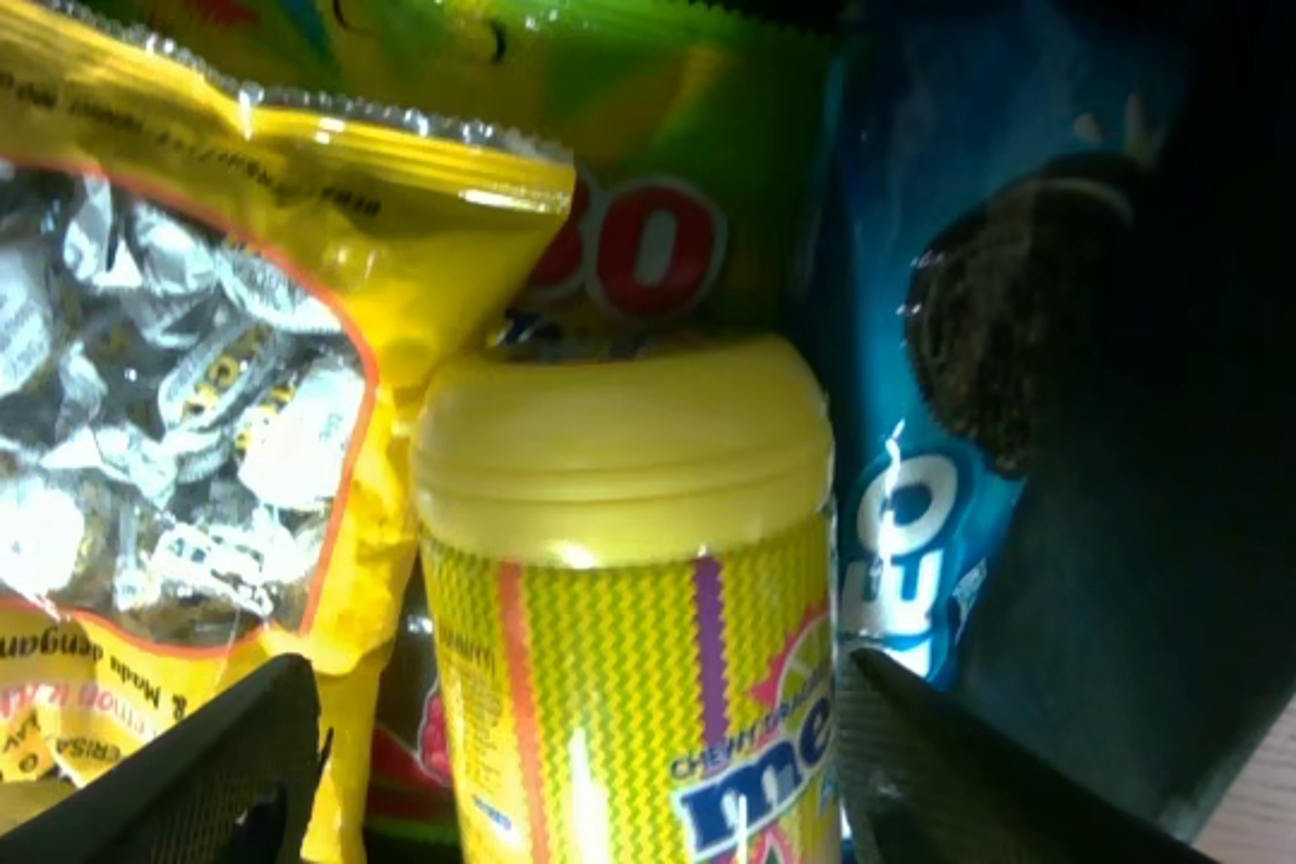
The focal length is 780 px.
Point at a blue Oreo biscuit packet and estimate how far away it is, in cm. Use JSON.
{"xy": [1009, 97], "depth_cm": 8.9}
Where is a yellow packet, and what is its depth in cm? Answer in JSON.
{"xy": [193, 255], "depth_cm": 11.0}
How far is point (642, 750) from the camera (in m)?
0.086
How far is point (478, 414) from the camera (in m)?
0.090
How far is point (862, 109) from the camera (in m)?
0.098
